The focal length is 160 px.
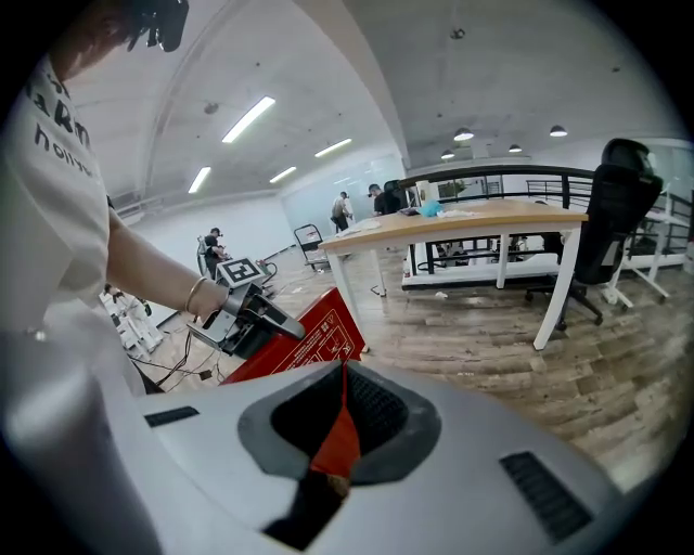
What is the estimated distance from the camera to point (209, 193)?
405.8cm

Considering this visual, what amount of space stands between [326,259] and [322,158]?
4.54 metres

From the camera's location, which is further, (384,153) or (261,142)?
(384,153)

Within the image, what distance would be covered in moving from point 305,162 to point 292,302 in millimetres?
5598

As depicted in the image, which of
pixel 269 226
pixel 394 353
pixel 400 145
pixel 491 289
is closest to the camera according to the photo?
pixel 394 353

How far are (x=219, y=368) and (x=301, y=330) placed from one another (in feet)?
5.53

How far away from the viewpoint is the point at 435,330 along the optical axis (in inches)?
40.96

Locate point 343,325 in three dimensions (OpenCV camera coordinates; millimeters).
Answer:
(-6, 102, 376)

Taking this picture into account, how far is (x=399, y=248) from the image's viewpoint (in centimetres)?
284.7

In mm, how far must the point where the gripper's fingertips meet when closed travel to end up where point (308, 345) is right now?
209

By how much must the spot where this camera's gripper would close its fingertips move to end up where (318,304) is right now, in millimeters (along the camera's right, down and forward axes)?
(-49, -8, 224)

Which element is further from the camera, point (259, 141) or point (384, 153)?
point (384, 153)

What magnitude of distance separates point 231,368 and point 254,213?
597.7cm

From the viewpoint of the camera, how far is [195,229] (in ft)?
12.85

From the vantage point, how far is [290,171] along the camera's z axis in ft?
16.88

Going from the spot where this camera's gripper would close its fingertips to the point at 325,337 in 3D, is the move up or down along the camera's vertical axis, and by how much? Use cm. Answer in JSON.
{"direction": "down", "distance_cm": 6.2}

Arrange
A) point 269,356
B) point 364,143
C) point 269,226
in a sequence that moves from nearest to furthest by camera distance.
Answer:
point 269,356 → point 364,143 → point 269,226

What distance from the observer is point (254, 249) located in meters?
5.55

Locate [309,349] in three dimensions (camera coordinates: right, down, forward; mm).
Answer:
(-68, 128, 295)

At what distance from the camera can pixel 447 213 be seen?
593 mm

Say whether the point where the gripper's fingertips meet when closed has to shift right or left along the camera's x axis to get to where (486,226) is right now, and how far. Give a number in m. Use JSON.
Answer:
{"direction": "right", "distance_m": 0.516}

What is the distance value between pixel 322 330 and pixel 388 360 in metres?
0.80

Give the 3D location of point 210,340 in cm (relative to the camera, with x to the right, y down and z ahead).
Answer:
(-19.4, 8.5, 19.0)

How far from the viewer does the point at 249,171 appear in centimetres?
482.4

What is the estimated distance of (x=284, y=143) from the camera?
407.5 centimetres

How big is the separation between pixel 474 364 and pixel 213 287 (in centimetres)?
114.5

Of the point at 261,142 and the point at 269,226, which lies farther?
the point at 269,226
